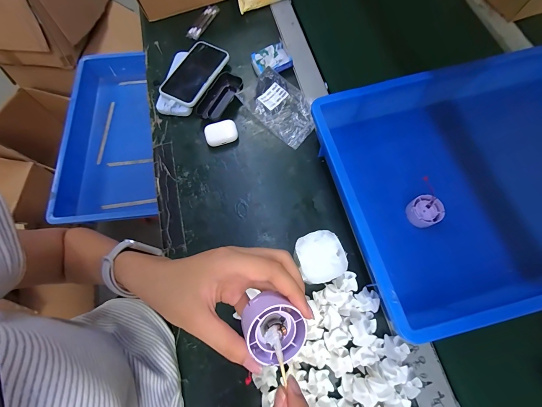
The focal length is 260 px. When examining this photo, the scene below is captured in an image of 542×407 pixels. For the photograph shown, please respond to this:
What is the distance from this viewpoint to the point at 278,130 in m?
0.491

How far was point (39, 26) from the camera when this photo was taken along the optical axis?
2.855ft

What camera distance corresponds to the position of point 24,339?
207 mm

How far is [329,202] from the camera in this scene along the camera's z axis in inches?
17.34

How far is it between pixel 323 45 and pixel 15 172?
1.422m

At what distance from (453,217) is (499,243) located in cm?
7.5

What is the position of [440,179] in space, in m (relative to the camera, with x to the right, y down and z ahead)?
(0.300, -0.043, 0.456)

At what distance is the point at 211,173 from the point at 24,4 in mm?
954

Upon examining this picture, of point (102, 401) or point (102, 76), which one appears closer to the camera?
point (102, 401)

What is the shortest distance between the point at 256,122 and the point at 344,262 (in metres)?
0.309

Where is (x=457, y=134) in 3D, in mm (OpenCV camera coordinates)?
(335, -124, 465)

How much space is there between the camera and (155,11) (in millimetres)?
595

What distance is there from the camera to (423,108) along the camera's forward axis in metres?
0.475

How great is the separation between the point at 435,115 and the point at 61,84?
1.393 meters

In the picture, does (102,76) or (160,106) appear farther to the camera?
(102,76)

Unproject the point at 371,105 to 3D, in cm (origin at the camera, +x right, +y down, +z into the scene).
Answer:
(17.6, -17.2, 45.3)

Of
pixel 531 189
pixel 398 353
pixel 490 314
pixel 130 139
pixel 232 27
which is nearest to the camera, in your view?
pixel 490 314

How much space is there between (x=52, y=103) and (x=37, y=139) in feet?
0.610

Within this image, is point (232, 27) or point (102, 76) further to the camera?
point (102, 76)

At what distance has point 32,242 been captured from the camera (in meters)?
0.307

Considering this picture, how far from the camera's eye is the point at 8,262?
0.248m

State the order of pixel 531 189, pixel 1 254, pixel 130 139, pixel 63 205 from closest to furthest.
pixel 1 254 → pixel 531 189 → pixel 63 205 → pixel 130 139

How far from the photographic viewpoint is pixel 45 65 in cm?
100.2
